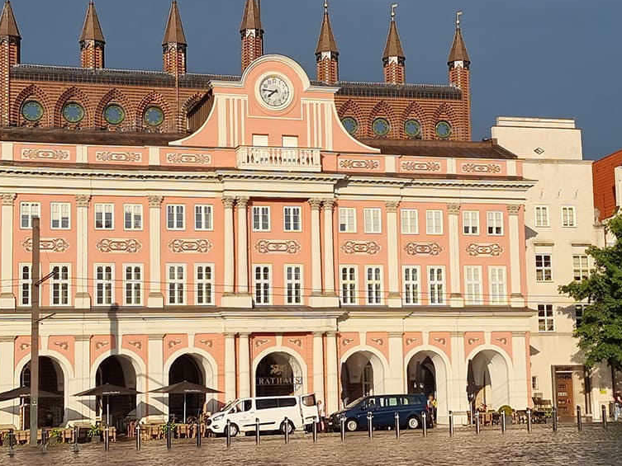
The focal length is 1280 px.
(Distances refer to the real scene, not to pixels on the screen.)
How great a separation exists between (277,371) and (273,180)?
1113 cm

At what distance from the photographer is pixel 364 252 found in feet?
230

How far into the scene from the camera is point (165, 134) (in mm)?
70674

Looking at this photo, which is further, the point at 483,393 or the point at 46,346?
the point at 483,393

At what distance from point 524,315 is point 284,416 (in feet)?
60.1

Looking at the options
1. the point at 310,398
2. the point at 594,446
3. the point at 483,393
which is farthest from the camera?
the point at 483,393

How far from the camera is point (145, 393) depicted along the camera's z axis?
6401 cm

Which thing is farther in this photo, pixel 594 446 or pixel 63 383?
pixel 63 383

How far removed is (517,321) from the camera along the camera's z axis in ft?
235

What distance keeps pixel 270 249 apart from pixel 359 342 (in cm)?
703

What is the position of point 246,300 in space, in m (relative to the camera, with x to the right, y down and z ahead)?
(-3.37, 3.54, 66.69)

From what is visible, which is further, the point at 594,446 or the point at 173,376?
the point at 173,376

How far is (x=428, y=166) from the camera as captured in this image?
7243cm

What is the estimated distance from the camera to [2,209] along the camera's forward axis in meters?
64.3

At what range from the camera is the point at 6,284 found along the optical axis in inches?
2515

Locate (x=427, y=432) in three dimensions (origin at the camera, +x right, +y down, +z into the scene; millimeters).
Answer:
(5299, 9095, 58082)

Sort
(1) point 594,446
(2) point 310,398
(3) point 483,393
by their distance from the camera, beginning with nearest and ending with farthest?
(1) point 594,446 → (2) point 310,398 → (3) point 483,393

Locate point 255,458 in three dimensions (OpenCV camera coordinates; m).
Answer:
(-1.70, 6.97, 39.33)

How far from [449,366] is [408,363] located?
3.49m

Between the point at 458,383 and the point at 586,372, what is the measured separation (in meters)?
11.5

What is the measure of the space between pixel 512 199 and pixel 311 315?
14399mm

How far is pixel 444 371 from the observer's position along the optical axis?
70.8m

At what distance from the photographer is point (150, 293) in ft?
217
